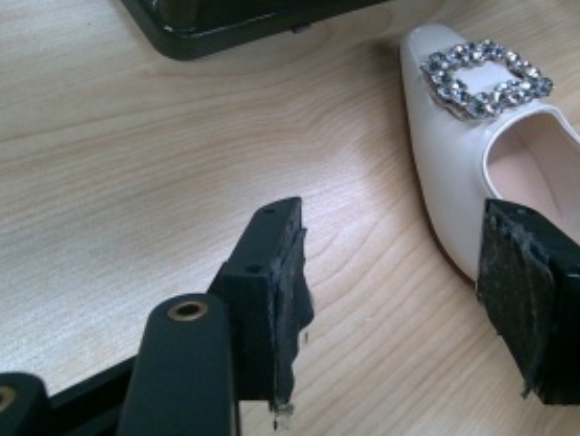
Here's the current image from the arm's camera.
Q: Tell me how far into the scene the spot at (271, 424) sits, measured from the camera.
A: 15.2 cm
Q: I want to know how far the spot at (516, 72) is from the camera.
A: 19.7 cm
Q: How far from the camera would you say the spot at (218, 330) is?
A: 7.0 cm
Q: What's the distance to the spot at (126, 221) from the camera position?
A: 16.7 cm
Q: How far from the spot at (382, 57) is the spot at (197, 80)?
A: 9.8 cm
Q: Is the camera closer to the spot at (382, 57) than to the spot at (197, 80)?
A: no
